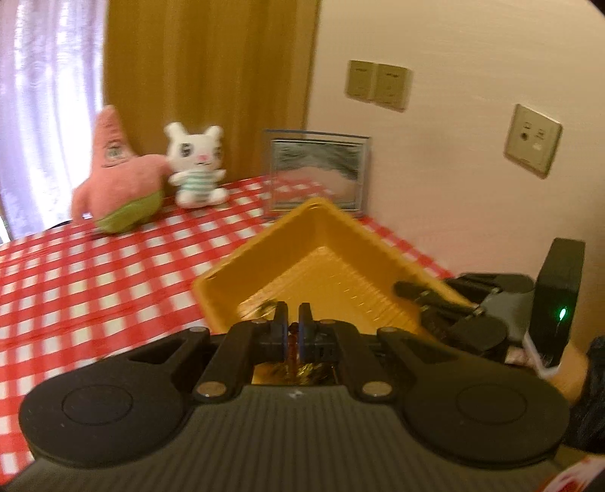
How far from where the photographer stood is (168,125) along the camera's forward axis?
50.8 centimetres

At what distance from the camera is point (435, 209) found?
1.545ft

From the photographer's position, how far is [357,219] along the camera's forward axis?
587 millimetres

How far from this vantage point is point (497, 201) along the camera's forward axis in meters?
0.360

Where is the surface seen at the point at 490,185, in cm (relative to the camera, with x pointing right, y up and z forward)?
(31.1, 8.4, 36.3)

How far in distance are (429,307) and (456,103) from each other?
344mm

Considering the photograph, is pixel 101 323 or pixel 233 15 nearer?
pixel 101 323

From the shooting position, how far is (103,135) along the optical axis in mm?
403

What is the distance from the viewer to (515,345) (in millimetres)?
159

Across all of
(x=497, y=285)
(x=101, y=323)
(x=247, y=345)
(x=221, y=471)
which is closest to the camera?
(x=221, y=471)

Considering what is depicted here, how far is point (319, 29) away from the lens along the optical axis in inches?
22.12

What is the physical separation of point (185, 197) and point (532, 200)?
59.9 centimetres

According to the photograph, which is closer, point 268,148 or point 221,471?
point 221,471

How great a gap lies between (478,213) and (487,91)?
0.666ft

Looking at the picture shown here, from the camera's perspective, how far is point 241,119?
608 mm

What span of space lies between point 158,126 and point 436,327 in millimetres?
586

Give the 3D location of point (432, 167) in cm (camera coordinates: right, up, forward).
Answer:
(24.7, 12.7, 45.4)

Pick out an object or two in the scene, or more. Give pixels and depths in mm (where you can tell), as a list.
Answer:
- yellow tray (321, 242): 406 mm
- bead strand (293, 346)
